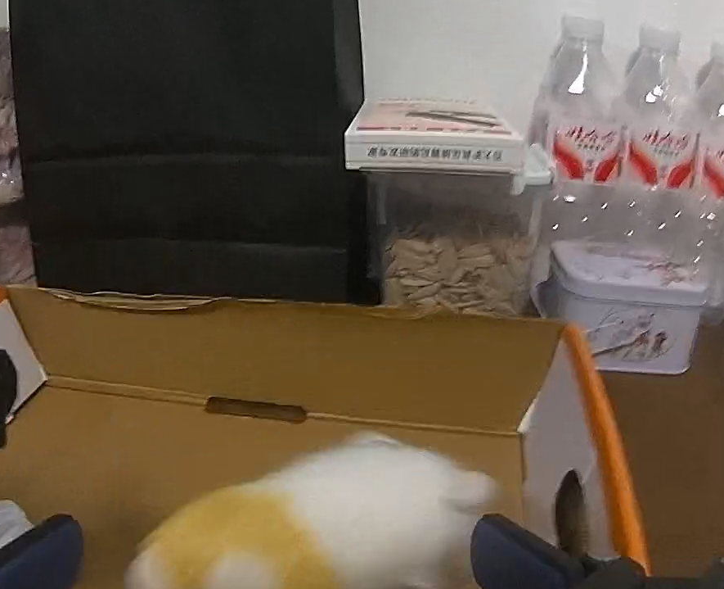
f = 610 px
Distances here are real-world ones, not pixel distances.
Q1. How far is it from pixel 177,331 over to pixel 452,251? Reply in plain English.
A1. approx 17.4 centimetres

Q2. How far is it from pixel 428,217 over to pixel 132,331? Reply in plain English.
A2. approx 18.9 centimetres

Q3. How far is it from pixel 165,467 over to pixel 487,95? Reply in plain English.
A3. approx 35.4 centimetres

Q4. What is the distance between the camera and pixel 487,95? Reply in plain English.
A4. Close to 45.3 centimetres.

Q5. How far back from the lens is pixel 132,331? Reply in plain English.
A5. That's 32.3 centimetres.

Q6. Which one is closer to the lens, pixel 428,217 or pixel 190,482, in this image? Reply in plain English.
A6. Pixel 190,482 is the nearer one.

